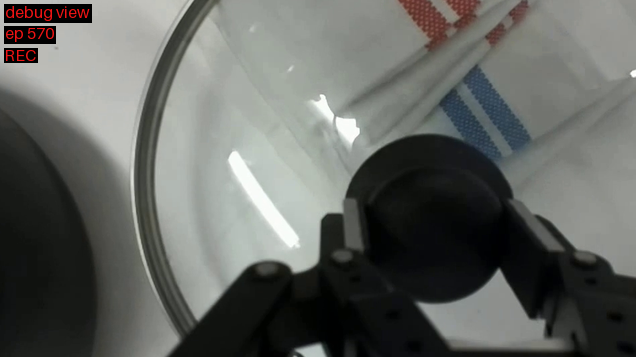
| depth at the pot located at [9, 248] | 19.9 centimetres |
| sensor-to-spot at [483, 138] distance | 22.6 centimetres |
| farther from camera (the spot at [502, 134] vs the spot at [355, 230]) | The spot at [502, 134] |
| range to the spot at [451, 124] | 22.6 centimetres |
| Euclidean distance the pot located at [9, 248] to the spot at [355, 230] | 14.3 centimetres |
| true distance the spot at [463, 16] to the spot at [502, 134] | 6.0 centimetres |
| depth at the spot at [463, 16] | 19.8 centimetres |
